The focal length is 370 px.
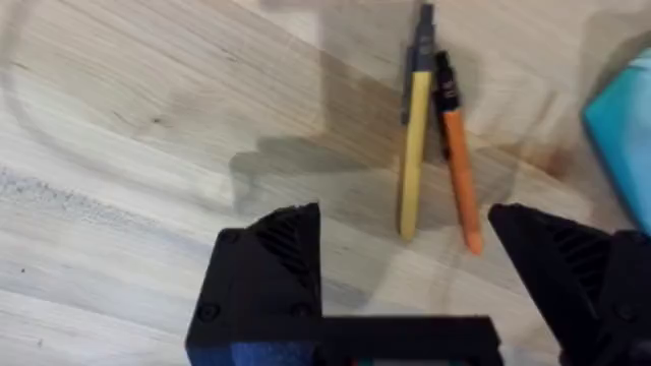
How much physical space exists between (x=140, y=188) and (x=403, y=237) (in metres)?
0.172

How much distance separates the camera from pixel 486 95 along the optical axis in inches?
8.68

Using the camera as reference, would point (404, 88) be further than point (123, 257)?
No

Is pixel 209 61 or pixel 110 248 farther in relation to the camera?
pixel 110 248

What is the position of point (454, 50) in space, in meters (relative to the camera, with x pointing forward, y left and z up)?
(0.208, -0.074, 0.076)

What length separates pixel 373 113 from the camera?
0.715ft

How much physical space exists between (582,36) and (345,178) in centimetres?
15.9

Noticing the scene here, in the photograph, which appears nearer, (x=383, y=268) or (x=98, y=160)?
(x=98, y=160)

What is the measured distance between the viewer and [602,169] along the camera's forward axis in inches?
9.92

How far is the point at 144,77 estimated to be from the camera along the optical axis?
0.196 metres

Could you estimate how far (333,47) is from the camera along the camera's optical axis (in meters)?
0.200

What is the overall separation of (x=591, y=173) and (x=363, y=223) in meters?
0.159

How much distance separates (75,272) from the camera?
244 millimetres

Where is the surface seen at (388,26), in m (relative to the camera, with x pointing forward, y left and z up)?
(0.198, -0.035, 0.086)

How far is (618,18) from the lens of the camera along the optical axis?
0.210 metres

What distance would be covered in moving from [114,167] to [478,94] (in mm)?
218

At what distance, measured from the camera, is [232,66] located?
0.198 metres
